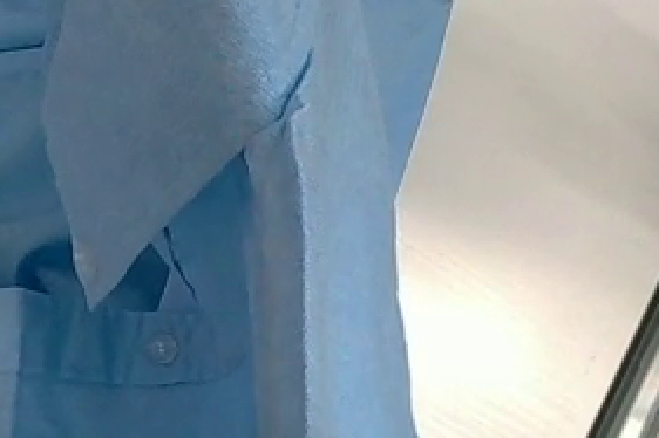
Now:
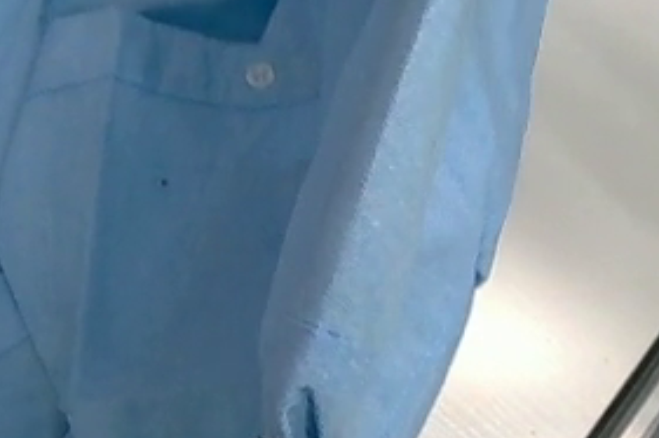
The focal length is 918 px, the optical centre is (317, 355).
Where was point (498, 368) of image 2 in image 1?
[480, 387]
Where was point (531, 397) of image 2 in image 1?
[519, 410]
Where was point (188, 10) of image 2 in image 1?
hidden
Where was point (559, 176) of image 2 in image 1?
[511, 169]
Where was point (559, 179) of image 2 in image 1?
[511, 172]
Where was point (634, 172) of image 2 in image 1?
[588, 148]
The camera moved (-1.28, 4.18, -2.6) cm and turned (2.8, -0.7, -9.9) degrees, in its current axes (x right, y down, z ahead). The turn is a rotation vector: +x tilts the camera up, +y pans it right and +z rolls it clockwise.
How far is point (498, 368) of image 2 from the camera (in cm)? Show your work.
Match in image 1: (480, 387)
Lens distortion: small
With the camera's turn undone = (480, 387) rotated by (-2.8, 0.7, 9.9) degrees = (480, 461)
Shift in y = 461 − 368 = 93 px
Pixels from centre = 461 − 355 = 106 px
Depth = (focal length × move down − pixels from centre × move ahead) ÷ shift = (918 × 4.18 − 106 × (-2.6)) ÷ 93 = (3837.24 − (-275.6)) ÷ 93 = 4112.84 ÷ 93 = 44.2 cm
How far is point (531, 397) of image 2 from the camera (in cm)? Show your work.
Match in image 1: (519, 410)
Lens distortion: small
With the camera's turn undone = (519, 410) rotated by (-2.8, 0.7, 9.9) degrees = (515, 490)
Shift in y = 490 − 397 = 93 px
Pixels from centre = 490 − 355 = 135 px
Depth = (focal length × move down − pixels from centre × move ahead) ÷ shift = (918 × 4.18 − 135 × (-2.6)) ÷ 93 = (3837.24 − (-351)) ÷ 93 = 4188.24 ÷ 93 = 45.0 cm
